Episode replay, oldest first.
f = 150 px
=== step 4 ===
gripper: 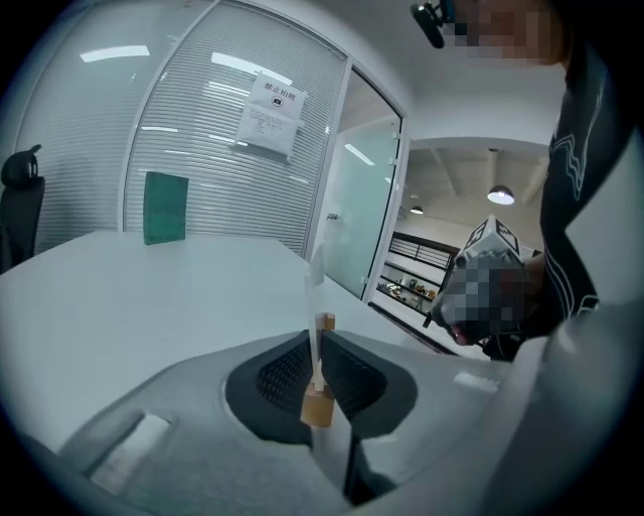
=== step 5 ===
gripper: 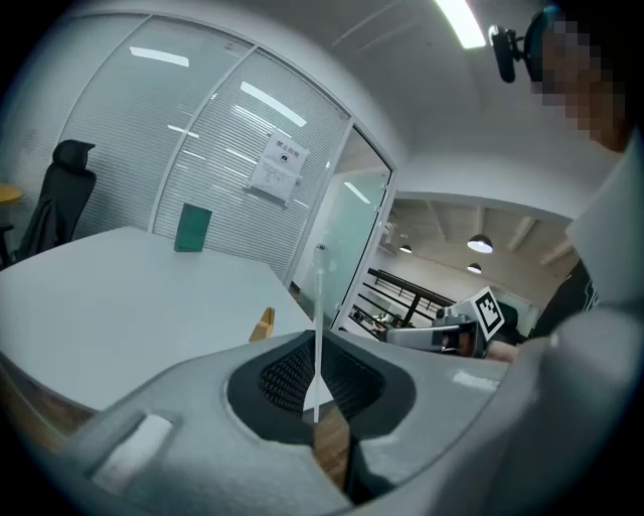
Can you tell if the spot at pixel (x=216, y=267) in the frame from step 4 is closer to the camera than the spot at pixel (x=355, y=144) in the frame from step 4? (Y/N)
Y
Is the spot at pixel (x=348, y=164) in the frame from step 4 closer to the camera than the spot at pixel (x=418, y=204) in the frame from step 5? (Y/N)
Y
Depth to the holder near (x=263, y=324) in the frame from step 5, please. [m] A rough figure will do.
About 0.4 m
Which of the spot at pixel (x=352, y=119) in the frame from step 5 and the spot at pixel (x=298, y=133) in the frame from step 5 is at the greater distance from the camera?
The spot at pixel (x=352, y=119) in the frame from step 5
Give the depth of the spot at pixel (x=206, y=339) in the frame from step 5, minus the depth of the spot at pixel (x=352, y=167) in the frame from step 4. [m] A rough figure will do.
-1.6 m
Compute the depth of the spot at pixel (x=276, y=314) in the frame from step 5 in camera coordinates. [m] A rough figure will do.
About 0.5 m
